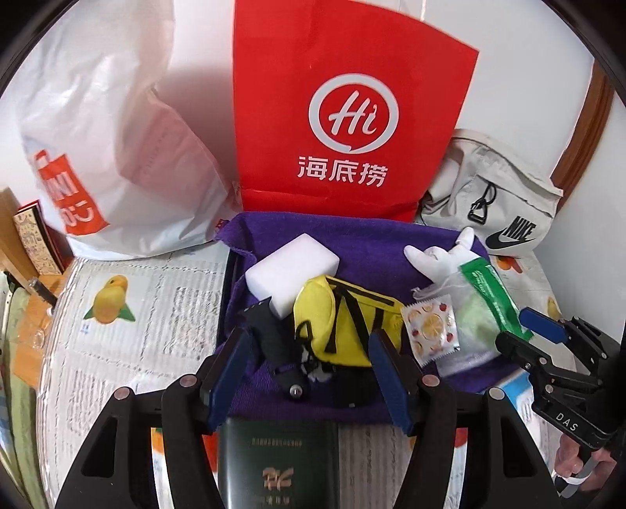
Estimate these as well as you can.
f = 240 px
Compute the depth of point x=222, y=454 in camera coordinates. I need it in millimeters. 111 mm
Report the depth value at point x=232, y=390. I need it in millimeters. 86 mm
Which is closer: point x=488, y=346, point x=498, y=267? point x=488, y=346
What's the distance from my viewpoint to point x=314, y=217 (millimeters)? 269 mm
